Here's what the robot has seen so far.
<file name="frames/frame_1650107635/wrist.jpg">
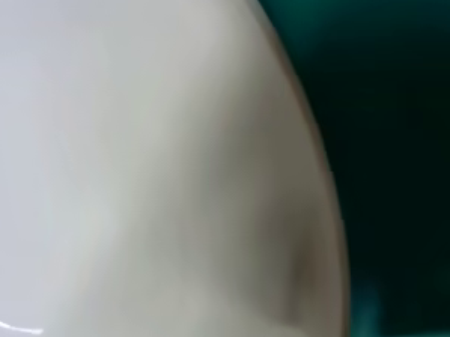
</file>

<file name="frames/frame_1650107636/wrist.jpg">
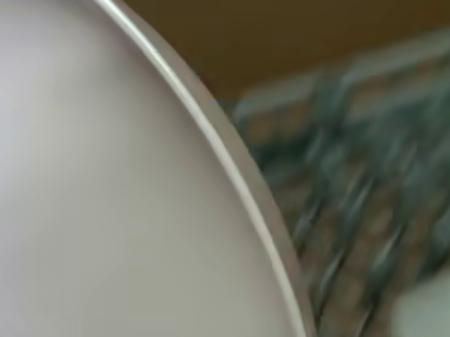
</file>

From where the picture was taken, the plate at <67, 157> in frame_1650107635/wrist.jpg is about 11.3 centimetres away.
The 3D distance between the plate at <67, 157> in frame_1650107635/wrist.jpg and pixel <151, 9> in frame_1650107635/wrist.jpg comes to 3.8 centimetres.
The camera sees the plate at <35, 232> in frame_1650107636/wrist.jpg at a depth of 13.2 centimetres.
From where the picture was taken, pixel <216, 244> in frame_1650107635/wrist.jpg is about 10.3 centimetres away.
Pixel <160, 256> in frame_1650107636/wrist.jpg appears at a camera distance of 11.8 centimetres.
